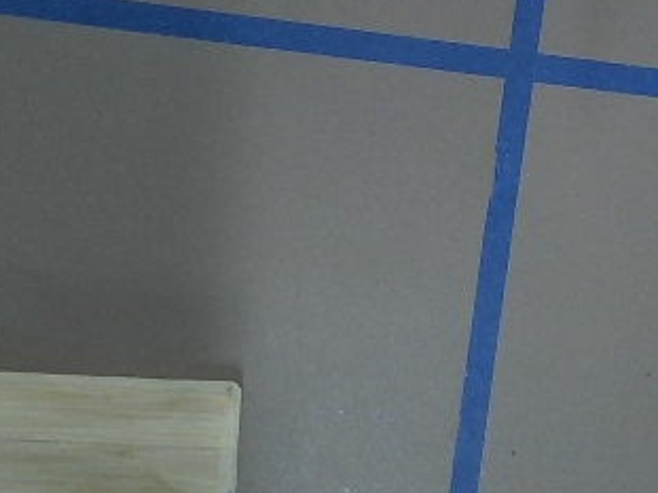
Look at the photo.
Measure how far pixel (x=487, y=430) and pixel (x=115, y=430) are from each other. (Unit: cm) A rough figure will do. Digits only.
13
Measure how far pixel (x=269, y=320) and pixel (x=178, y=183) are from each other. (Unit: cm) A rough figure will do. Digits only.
6
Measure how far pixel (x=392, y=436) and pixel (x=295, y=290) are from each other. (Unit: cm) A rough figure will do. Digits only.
6
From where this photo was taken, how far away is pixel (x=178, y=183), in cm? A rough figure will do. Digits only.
34
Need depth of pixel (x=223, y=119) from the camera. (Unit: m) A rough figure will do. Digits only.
0.34
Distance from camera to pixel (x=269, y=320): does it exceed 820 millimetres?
No
